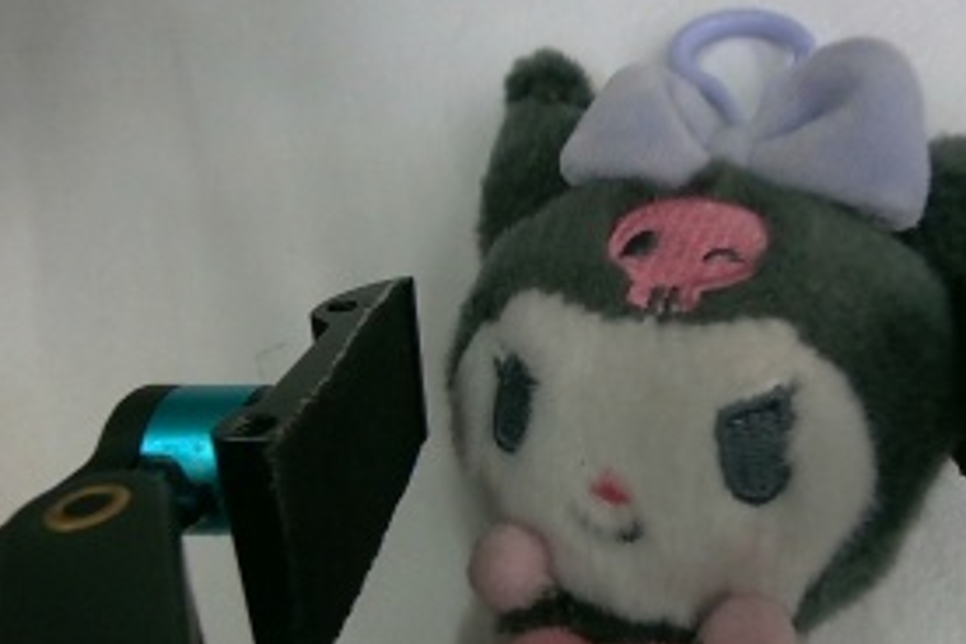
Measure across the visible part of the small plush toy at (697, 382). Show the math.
Actual size ≈ 6.0 cm
Edges: (461, 328), (952, 442)
Size in pixels = sqrt((952 - 461)^2 + (442 - 328)^2) = 504 px
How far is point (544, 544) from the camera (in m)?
0.08
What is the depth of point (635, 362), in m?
0.08
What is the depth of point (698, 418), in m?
0.08
